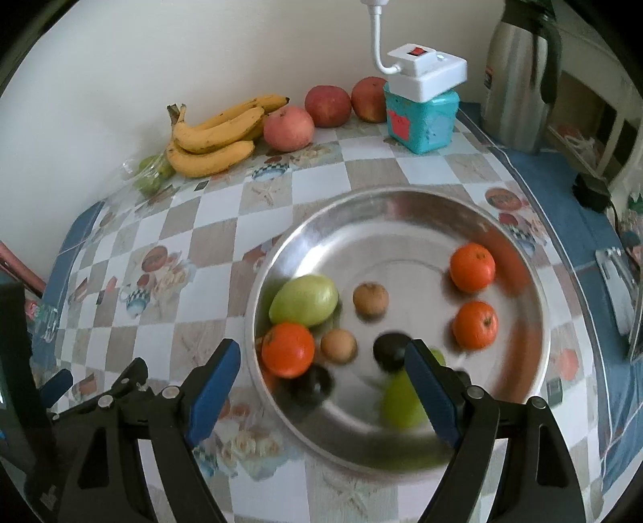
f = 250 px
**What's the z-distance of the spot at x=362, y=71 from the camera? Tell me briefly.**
Roughly 32.1 cm.

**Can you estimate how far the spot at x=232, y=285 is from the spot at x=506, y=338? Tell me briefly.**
Just about 25.3 cm.

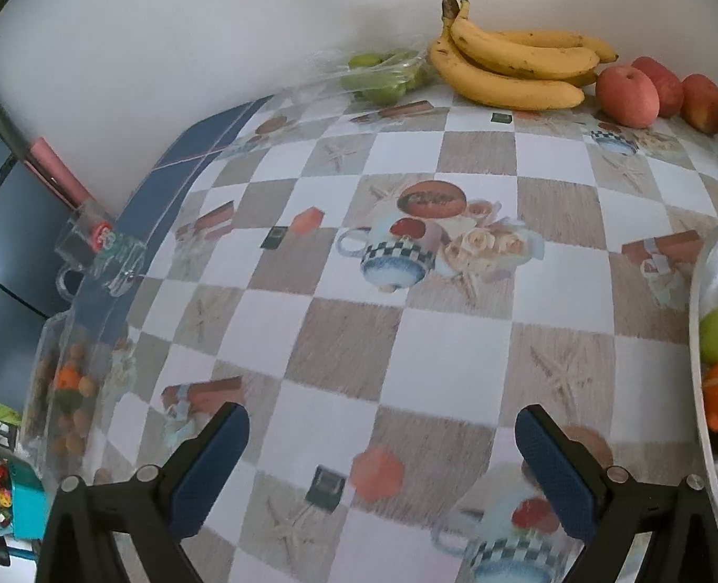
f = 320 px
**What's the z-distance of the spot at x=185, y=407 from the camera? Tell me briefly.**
Roughly 21.7 cm.

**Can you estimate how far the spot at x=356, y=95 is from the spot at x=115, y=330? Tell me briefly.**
Just about 42.5 cm.

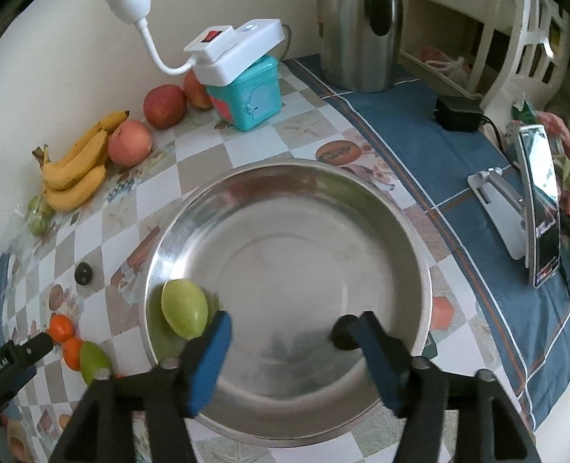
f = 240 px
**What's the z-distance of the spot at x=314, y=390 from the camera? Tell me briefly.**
Roughly 15.6 cm.

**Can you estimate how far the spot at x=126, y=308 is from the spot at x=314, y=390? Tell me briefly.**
Just about 20.5 cm.

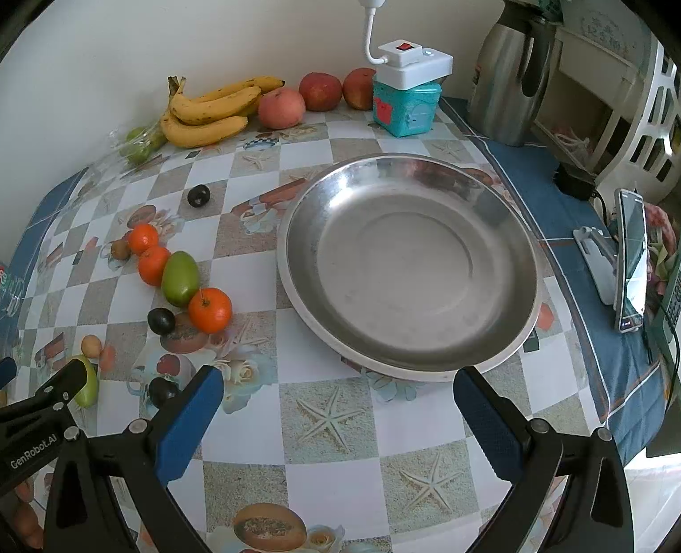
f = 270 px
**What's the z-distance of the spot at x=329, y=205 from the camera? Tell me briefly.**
Roughly 26.6 cm.

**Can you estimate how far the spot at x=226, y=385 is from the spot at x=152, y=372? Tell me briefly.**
Just about 7.8 cm.

